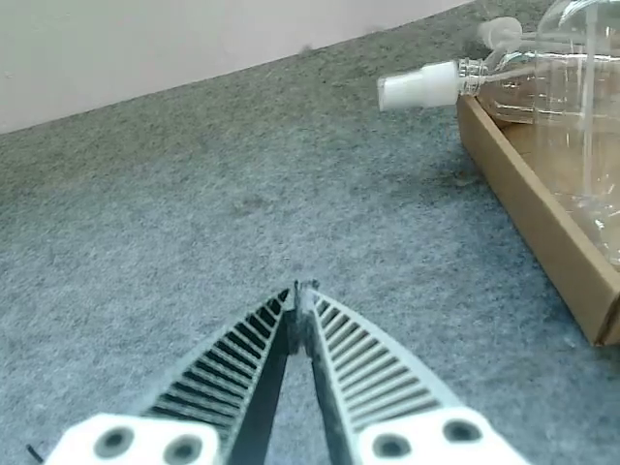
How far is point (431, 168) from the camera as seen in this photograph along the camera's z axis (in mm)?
275

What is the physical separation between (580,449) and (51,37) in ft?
1.651

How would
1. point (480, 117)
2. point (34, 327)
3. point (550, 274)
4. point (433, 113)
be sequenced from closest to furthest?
1. point (550, 274)
2. point (480, 117)
3. point (34, 327)
4. point (433, 113)

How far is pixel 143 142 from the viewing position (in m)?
0.394

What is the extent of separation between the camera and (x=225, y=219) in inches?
11.65

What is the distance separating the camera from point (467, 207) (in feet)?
0.809

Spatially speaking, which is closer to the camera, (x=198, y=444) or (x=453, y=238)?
(x=198, y=444)

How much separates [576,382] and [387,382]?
0.129 meters

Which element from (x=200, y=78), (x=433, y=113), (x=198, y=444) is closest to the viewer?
(x=198, y=444)

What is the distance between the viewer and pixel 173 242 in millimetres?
295

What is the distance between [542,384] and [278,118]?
269mm

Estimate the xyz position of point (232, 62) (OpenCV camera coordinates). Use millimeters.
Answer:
(-78, -168, 437)

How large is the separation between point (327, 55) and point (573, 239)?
30.4 cm

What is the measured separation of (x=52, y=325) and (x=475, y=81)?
0.288m

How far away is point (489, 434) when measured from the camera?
0.072 m

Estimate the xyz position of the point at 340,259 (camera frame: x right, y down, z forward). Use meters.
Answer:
(0.017, 0.015, 0.247)

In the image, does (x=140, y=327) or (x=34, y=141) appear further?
(x=34, y=141)

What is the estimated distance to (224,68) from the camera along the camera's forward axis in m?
0.440

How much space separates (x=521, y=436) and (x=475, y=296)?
0.063 m

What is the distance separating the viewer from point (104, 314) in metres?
0.268

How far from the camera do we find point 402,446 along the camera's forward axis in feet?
0.232

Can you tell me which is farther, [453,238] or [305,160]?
[305,160]

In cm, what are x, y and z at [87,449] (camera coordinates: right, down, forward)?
(-3.5, 3.4, 6.9)
